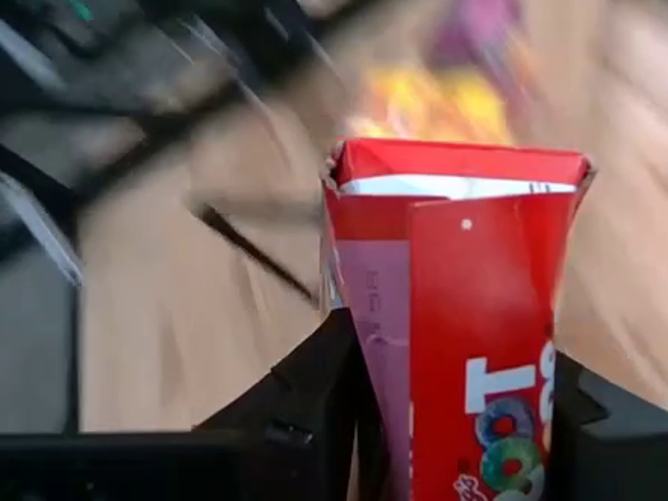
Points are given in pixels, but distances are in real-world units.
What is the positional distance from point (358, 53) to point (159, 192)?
313mm

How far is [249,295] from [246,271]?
3.0 centimetres

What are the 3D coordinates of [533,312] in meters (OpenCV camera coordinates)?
(0.026, 0.008, 0.061)

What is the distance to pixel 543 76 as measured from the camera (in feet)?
1.31

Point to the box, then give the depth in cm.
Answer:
(458, 335), 6.2 cm

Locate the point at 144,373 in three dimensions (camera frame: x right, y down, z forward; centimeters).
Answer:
(-19.3, 12.6, 51.9)

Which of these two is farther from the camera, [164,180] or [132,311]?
[164,180]

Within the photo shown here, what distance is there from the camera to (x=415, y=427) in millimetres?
63

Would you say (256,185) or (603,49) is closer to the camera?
(603,49)

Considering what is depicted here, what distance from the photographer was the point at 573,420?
2.30 inches

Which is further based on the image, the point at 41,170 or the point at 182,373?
the point at 41,170

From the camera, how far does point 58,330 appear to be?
0.62m

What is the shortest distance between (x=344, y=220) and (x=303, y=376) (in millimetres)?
24

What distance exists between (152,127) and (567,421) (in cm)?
73.6

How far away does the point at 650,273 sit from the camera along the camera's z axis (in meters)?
0.33

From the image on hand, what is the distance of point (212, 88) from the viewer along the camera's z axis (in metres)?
0.69

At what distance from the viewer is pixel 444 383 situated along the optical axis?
2.45 inches

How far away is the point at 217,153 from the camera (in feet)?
2.10
